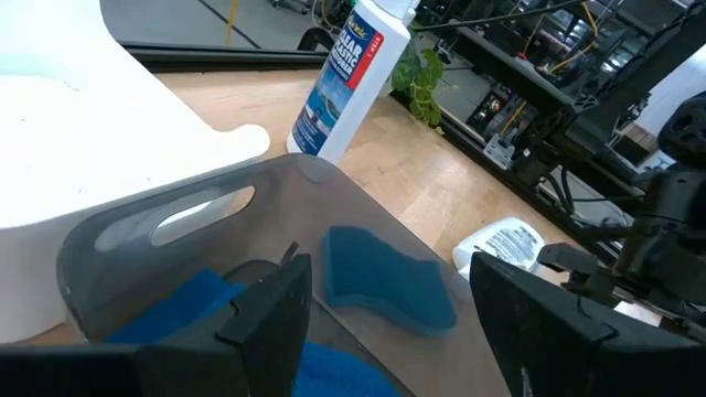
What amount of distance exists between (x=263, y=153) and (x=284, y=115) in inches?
9.11

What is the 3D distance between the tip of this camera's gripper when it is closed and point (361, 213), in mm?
95

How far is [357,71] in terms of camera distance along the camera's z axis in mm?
278

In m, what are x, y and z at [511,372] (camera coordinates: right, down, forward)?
(0.037, 0.040, 0.084)

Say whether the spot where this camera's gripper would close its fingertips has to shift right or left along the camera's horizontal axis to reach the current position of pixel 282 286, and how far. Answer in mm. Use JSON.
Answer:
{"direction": "left", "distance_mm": 27}

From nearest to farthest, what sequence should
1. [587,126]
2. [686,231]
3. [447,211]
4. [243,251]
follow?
[243,251]
[686,231]
[447,211]
[587,126]

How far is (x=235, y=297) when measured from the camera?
76 mm

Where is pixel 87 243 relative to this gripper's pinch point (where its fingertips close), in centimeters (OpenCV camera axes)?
(-10.2, -0.5, 1.2)

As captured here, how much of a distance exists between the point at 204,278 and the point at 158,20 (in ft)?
9.19

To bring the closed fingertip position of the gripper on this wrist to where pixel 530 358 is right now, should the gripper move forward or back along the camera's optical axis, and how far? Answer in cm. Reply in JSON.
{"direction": "back", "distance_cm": 3.3}

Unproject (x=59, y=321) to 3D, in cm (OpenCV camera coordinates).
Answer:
(-12.5, 5.0, 14.8)

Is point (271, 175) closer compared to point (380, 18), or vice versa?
point (271, 175)

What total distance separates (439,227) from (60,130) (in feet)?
1.10

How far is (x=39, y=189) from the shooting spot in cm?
19.4

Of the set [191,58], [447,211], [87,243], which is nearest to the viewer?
[87,243]

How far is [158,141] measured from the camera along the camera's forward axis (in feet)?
0.77

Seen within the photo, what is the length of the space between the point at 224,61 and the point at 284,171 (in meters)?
0.27

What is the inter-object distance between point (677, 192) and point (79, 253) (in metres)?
0.41

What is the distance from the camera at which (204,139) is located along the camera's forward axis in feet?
0.70

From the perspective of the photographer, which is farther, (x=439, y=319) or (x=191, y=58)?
(x=191, y=58)

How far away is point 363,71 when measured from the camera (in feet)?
0.91

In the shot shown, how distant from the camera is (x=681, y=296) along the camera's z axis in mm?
274

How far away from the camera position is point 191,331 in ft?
0.20

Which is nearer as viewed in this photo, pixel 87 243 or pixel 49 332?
pixel 87 243

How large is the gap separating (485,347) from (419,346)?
0.07 meters

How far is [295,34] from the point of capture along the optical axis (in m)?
3.59

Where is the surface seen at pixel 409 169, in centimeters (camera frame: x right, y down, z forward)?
(6.9, -4.3, 46.1)
